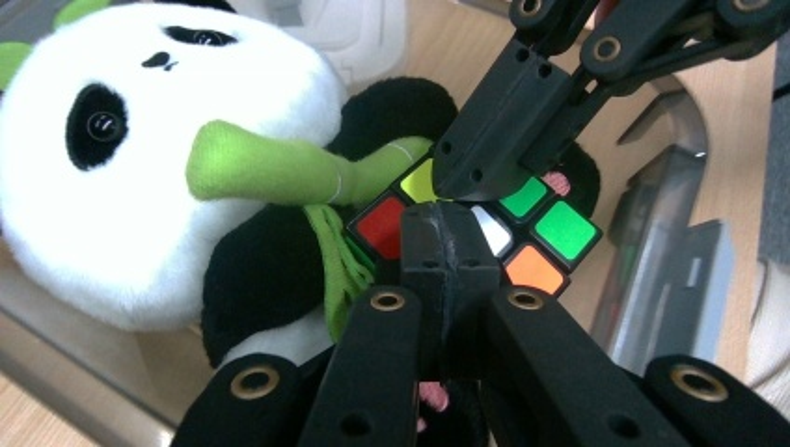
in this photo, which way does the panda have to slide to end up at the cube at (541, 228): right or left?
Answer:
right
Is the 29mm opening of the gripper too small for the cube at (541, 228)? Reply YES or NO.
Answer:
NO
